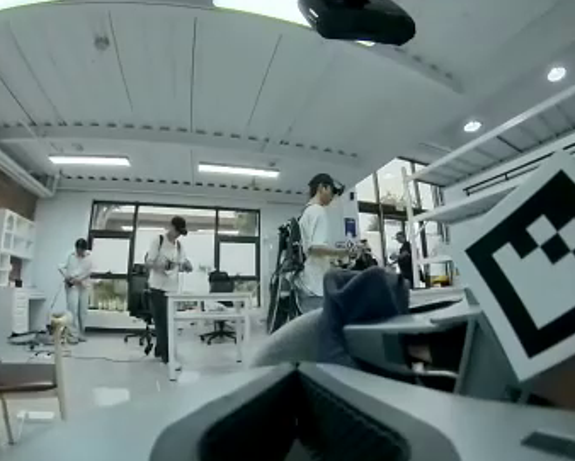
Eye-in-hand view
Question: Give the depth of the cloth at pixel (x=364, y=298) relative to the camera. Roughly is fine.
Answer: 0.2 meters.

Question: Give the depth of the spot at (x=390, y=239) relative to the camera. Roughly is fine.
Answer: 6.3 meters.

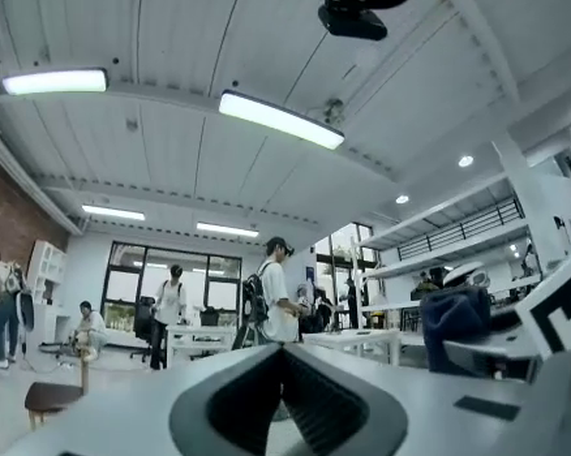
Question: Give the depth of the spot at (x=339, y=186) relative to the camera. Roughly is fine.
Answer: 3.1 meters.

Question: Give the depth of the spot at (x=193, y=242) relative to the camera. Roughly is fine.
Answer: 4.7 meters.

